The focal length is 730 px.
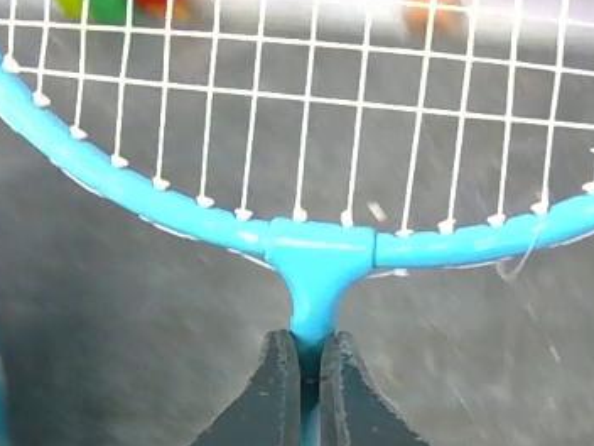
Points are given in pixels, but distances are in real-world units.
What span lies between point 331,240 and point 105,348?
1.141ft

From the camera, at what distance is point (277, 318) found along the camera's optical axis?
43.0 cm

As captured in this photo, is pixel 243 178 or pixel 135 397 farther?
pixel 243 178

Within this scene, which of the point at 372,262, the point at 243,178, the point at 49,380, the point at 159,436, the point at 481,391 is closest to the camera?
the point at 372,262

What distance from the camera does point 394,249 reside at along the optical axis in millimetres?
128

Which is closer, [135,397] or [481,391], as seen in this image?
[481,391]

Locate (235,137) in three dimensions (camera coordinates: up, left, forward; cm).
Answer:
(5.9, 4.2, 51.4)

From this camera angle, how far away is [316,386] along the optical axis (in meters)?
0.117

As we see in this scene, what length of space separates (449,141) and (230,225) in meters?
0.358

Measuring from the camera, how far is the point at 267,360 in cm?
12.3

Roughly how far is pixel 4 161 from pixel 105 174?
0.468 meters

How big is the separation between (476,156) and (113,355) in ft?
0.836

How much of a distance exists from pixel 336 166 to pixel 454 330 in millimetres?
139

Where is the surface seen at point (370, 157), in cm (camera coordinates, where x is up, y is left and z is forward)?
(4.2, -4.8, 47.5)

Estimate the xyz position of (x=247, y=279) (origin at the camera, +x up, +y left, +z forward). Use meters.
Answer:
(-0.035, 0.030, 0.448)

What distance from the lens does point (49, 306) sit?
0.473 metres

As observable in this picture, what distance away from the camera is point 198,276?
45.8 centimetres

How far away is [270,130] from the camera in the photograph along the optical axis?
1.670 feet

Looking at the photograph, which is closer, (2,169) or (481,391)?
(481,391)

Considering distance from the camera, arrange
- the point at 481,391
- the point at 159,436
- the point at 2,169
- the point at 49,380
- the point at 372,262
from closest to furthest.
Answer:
the point at 372,262
the point at 481,391
the point at 159,436
the point at 49,380
the point at 2,169

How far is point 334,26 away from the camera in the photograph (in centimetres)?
55.0

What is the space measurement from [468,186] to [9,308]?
306mm

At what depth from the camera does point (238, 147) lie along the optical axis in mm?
508
